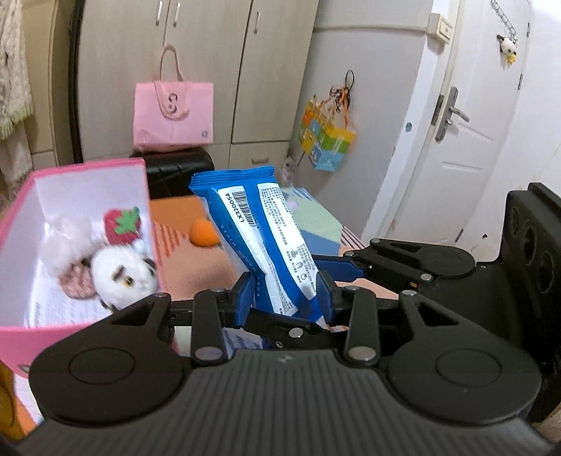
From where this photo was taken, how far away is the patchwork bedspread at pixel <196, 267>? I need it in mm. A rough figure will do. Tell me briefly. The camera is 356 mm from the patchwork bedspread at pixel <196, 267>.
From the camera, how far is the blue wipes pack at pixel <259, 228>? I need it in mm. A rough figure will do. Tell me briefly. I'd estimate 163 mm.
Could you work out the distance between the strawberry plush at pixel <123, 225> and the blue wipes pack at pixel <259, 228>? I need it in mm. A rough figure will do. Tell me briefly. Just about 246 mm.
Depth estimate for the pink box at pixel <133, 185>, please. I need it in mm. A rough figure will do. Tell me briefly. Maybe 373 mm.
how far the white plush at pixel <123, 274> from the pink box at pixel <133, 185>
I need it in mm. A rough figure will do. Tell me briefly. It's about 192 mm.
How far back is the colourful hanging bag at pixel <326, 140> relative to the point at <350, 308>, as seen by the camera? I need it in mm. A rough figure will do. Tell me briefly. Roughly 870 mm farther from the camera.
